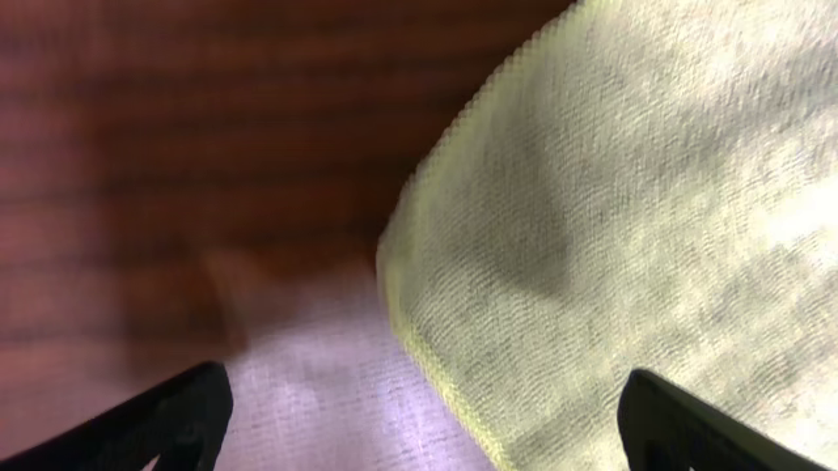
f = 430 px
Say whether the arm needs to shift left or right to align with the cloth @ x=609, y=244.

right

I need the approach-axis distance from the fingertips to the cloth @ x=609, y=244. (in cm)

3.8cm

